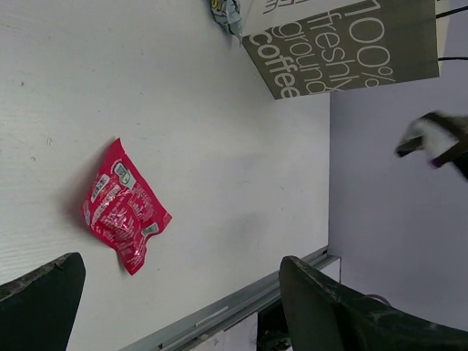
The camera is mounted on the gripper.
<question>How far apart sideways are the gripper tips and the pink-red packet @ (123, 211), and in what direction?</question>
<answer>6.0 centimetres left</answer>
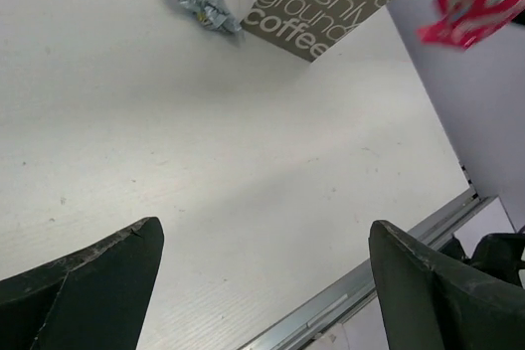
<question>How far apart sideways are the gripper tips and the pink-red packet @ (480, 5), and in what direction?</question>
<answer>11.7 centimetres right</answer>
